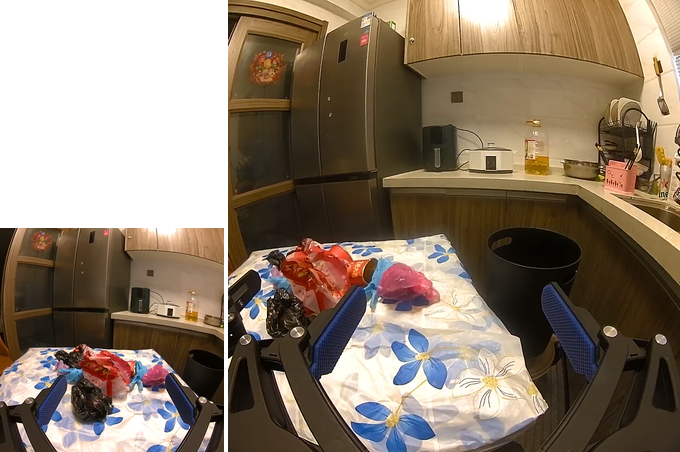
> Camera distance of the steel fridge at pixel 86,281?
Roughly 98.7 cm
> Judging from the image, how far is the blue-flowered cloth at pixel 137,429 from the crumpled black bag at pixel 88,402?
Roughly 13.4 cm
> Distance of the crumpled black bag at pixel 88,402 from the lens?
Roughly 23.6 cm
